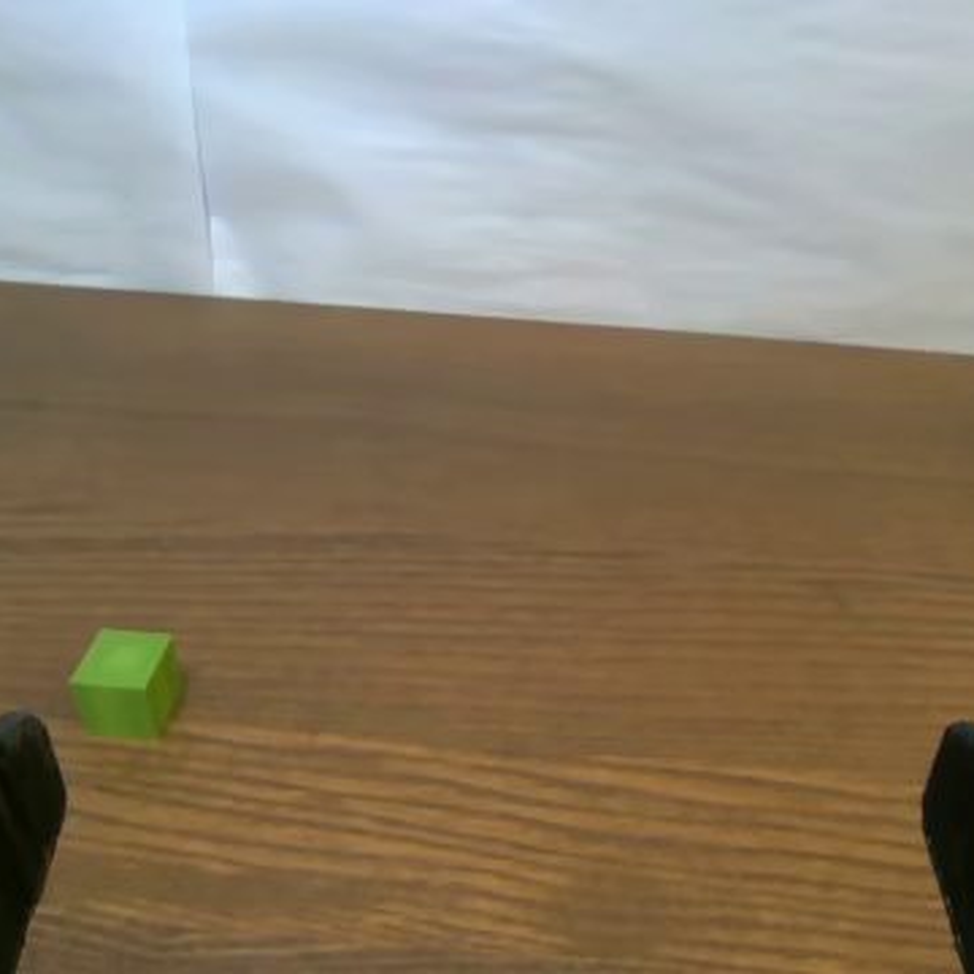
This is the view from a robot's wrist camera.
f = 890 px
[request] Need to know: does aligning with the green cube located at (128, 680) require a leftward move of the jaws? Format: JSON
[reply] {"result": true}
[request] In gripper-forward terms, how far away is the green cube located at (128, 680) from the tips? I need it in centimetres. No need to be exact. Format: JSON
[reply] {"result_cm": 16}
